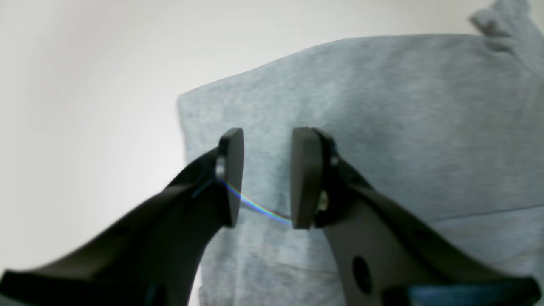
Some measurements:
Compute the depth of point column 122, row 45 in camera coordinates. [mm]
around 244 mm

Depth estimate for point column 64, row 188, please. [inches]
around 8.7 in

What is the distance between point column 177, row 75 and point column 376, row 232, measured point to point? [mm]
around 249 mm

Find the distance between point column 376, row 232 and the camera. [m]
around 0.067 m

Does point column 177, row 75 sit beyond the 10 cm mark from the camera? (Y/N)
Y

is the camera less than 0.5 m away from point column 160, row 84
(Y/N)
Y

